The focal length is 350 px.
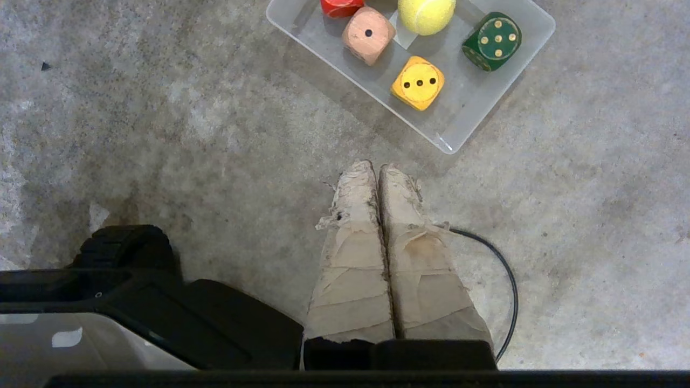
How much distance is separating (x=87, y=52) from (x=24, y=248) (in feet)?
1.069

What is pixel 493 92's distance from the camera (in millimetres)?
399

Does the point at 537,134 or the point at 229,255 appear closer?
the point at 537,134

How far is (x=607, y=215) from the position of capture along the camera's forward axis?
0.478 m

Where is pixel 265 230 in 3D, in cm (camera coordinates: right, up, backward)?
(-11.8, -5.1, -50.9)

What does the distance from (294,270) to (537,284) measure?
1.185ft

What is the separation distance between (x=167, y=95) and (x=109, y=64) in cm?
8.8

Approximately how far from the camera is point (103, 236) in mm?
439

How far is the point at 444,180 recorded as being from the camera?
0.477 metres

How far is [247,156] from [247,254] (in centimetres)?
14.8

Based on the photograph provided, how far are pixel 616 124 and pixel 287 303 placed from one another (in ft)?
1.718

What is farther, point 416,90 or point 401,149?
point 401,149

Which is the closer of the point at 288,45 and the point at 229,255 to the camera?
the point at 288,45

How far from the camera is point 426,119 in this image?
456mm

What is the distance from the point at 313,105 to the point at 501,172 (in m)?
0.270

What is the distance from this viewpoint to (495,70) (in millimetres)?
405

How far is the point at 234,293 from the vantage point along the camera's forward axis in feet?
1.691

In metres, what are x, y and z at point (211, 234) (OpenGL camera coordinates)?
(-0.200, -0.057, -0.515)

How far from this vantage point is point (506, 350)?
21.23 inches

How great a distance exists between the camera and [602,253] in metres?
0.493

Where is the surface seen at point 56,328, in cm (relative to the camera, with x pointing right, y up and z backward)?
(-23.7, -10.8, -28.2)
